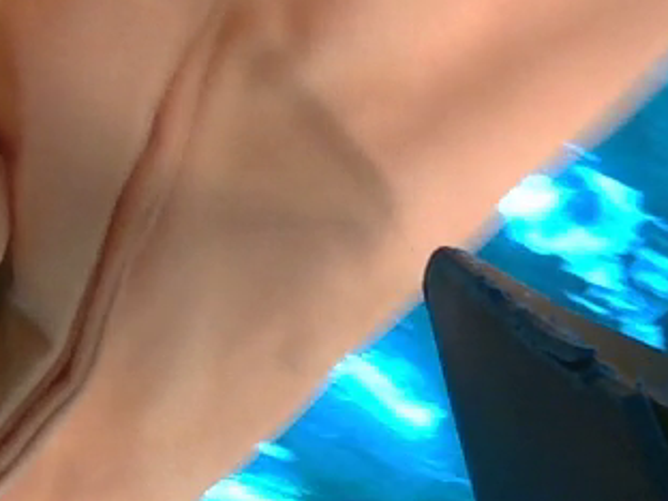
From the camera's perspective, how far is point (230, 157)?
0.474 ft

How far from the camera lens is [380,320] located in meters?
0.18

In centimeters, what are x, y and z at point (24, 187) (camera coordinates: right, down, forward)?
(-5.0, -1.0, 12.9)

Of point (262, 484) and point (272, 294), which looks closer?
point (272, 294)

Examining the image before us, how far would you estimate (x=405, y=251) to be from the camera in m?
0.17

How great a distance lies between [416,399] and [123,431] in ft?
0.25

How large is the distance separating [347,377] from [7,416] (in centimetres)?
7.9

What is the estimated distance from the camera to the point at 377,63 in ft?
0.46

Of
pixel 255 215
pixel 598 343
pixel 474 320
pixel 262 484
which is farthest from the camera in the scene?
pixel 262 484

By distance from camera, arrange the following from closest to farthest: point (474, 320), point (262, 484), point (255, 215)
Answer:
1. point (474, 320)
2. point (255, 215)
3. point (262, 484)

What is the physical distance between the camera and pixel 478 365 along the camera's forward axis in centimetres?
12.9

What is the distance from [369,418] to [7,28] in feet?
0.43

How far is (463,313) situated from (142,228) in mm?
55

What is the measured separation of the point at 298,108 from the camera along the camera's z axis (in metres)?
0.14

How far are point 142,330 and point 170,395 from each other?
0.053 ft

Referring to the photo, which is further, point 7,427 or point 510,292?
point 7,427

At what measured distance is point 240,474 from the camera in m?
0.20

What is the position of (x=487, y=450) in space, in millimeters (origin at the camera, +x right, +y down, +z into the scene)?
(21, 28, 127)

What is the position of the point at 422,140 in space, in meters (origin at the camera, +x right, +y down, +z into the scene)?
(0.016, -0.020, 0.153)

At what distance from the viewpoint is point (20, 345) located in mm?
144

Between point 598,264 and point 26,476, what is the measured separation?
0.441 ft

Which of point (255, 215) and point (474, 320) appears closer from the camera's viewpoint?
point (474, 320)

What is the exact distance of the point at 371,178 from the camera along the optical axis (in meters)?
0.15
